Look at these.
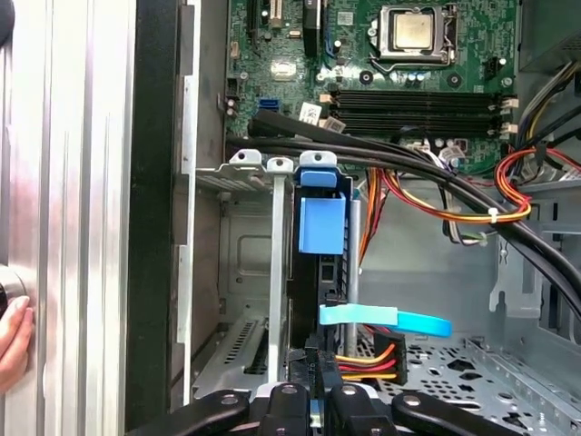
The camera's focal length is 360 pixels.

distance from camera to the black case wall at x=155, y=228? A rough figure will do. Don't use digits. sixteen centimetres
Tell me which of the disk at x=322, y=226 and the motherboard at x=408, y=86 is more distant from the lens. the motherboard
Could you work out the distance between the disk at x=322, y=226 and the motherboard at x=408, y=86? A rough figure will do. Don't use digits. twenty centimetres
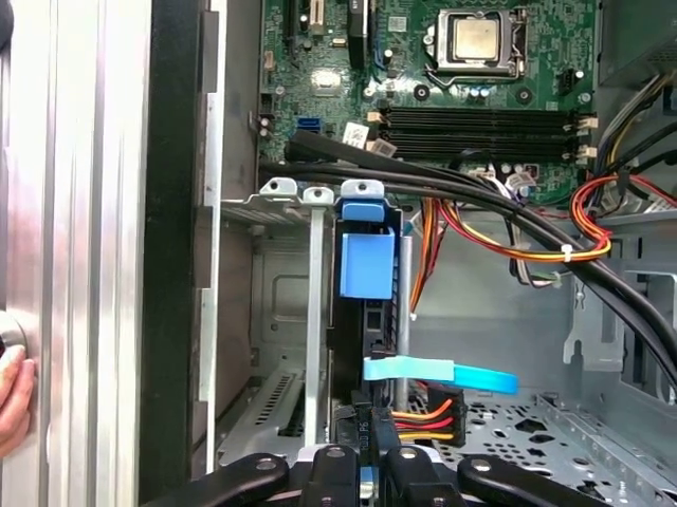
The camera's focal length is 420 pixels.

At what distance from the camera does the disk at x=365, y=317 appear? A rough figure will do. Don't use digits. eighteen centimetres
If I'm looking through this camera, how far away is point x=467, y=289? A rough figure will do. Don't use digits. thirty-two centimetres
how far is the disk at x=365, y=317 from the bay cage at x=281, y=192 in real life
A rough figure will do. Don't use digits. six centimetres
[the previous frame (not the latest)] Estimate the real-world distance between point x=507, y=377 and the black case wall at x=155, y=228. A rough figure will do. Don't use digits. twenty-five centimetres
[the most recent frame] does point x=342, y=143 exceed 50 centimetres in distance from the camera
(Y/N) N
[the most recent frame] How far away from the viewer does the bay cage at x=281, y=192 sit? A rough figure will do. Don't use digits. seventeen centimetres
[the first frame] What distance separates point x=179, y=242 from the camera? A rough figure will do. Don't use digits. sixteen centimetres
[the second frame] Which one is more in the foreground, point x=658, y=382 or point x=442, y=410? point x=442, y=410
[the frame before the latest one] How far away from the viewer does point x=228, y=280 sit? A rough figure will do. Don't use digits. thirty-three centimetres
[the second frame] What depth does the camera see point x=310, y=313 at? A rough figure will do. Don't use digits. seventeen centimetres
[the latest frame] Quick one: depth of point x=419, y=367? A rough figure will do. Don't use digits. sixteen centimetres
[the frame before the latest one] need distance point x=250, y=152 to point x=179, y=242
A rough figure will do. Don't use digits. five centimetres
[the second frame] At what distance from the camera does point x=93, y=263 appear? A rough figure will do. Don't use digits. thirty-four centimetres
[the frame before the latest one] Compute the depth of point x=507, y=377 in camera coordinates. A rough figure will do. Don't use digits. twenty-four centimetres
